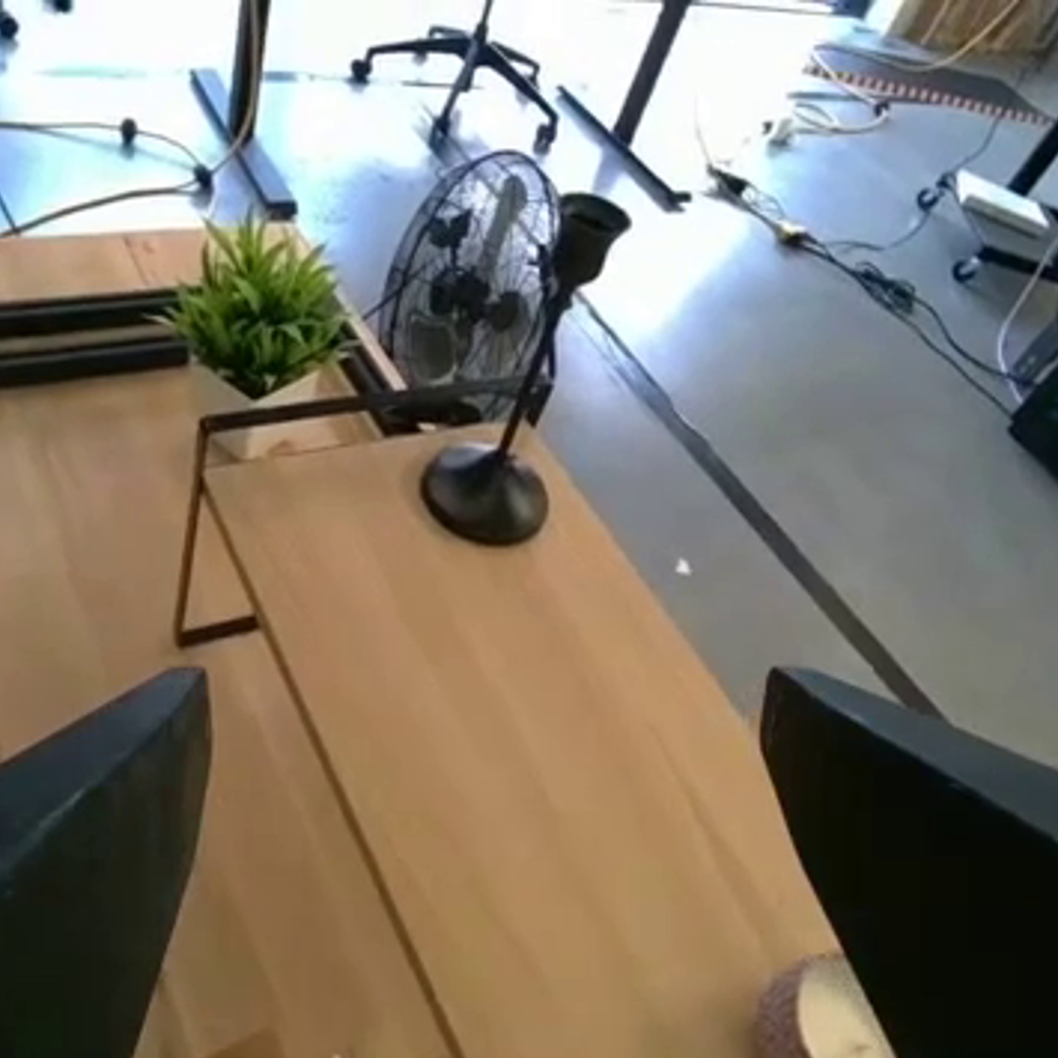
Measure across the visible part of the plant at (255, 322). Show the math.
Actual span ≈ 10.3 cm
Edges: (224, 379), (296, 249)
Span in the image = √((296 - 224)² + (379 - 249)²) = 149 px
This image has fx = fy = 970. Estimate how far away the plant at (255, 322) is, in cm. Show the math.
Distance from the camera = focal length · actual span / span in the image = 970 · 10.3 / 149 = 67.1 cm
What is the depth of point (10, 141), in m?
2.444
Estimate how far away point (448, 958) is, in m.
0.349
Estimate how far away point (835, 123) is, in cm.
395.2
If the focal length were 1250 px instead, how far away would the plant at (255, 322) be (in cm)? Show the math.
Distance from the camera = focal length · actual span / span in the image = 1250 · 10.3 / 149 = 86.4 cm
